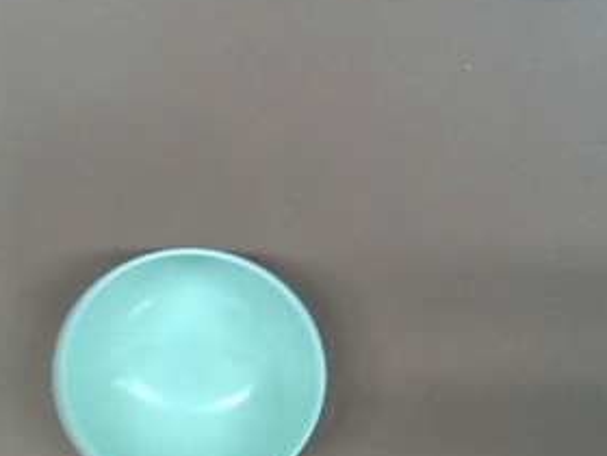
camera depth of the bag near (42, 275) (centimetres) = Bag not found.
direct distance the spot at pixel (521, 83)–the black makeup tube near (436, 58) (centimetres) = Not in the image.
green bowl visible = Yes.
